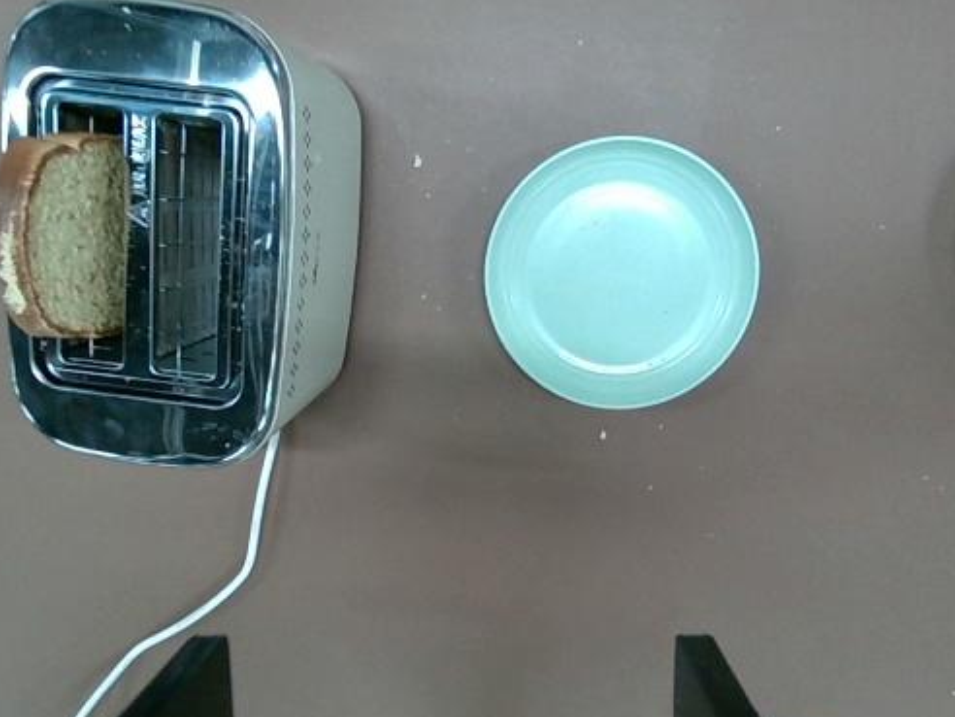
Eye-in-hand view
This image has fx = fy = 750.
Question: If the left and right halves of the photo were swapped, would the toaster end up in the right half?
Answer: yes

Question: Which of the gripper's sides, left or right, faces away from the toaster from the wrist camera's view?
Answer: right

